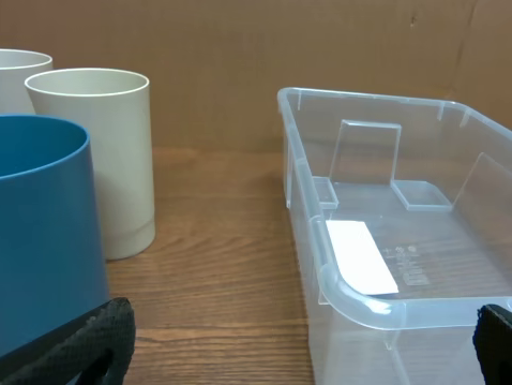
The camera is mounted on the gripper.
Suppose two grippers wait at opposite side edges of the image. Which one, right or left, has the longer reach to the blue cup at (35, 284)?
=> right
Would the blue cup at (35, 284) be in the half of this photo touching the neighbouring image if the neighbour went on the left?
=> yes
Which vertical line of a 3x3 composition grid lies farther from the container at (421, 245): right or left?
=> left
